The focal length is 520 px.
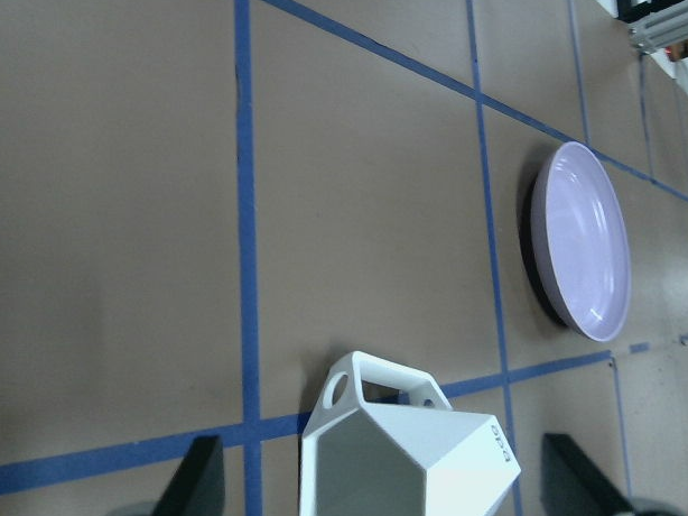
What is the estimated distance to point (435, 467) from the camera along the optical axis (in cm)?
22.1

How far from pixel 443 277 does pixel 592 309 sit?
0.25 m

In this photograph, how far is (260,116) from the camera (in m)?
0.28

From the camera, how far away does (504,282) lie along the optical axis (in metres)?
0.43

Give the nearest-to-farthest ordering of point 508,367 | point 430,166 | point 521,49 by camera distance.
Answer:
point 430,166 → point 508,367 → point 521,49

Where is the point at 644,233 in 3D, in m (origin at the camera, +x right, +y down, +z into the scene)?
(0.418, -0.033, 0.717)

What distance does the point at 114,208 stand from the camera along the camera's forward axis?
0.22 m

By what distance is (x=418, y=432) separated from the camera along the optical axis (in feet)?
0.80

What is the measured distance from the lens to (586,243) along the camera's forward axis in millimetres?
551

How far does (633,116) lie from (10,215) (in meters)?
0.80

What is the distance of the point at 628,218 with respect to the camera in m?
0.68

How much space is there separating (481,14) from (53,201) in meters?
0.41

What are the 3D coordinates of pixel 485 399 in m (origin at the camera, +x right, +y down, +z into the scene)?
(0.106, 0.107, 0.390)

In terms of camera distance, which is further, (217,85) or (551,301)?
(551,301)

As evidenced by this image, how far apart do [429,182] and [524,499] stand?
26.1 cm

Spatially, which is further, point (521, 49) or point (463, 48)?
point (521, 49)

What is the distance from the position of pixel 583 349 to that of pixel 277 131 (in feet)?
1.31

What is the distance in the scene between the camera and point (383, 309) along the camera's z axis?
32.5 centimetres

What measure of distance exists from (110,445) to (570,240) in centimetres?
46.5

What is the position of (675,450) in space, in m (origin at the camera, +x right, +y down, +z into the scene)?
(0.438, 0.255, 0.684)

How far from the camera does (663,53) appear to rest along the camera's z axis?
0.93m

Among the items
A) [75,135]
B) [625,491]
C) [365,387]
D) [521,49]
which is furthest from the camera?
[625,491]

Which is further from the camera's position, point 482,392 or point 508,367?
point 508,367
